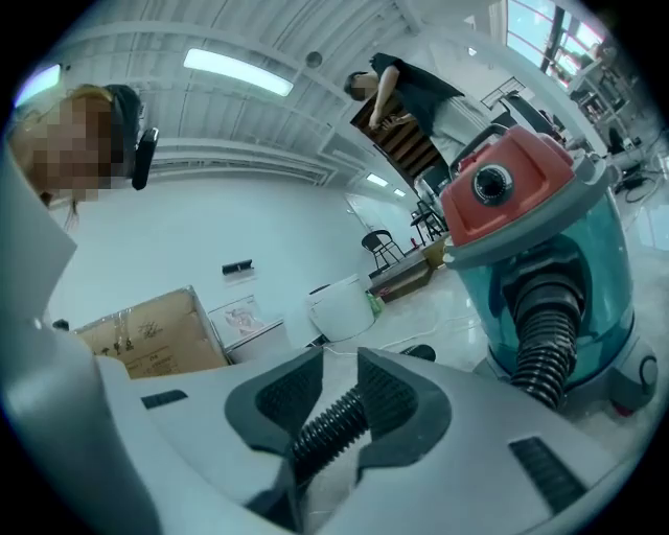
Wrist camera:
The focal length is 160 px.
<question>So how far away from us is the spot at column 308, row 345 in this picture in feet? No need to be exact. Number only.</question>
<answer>5</answer>
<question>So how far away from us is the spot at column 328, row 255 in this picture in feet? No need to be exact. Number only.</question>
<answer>8</answer>
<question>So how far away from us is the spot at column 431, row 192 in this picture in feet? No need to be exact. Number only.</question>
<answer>8</answer>
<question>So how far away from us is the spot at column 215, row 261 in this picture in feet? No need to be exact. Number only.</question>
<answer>4</answer>
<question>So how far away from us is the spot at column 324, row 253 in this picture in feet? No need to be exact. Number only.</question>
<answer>7</answer>
